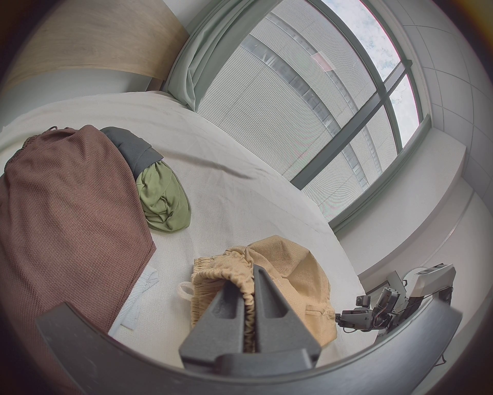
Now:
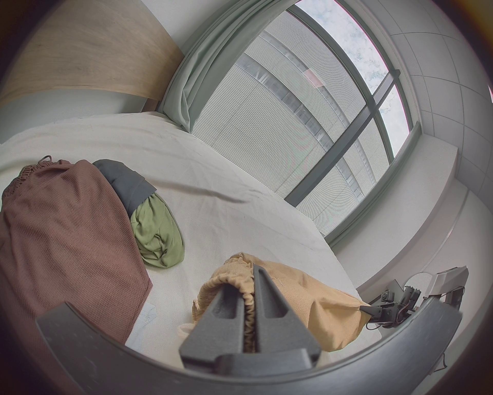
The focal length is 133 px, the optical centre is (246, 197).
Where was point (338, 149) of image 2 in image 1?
[345, 135]
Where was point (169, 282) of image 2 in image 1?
[173, 247]
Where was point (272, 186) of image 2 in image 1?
[277, 169]
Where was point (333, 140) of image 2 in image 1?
[340, 126]
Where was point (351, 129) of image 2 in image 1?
[359, 116]
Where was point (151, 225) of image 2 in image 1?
[157, 188]
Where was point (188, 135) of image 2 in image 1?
[194, 113]
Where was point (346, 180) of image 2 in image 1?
[352, 168]
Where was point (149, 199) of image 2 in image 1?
[155, 164]
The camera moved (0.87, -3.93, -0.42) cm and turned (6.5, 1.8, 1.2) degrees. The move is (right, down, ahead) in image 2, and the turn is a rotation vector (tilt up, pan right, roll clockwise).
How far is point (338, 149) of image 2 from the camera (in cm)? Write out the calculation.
Same point in image 1: (345, 135)
Lens distortion: too large to triangulate
Estimated depth ≈ 123.2 cm
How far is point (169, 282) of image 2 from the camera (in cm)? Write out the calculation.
Same point in image 1: (173, 247)
Lens distortion: too large to triangulate
Estimated depth ≈ 18.0 cm
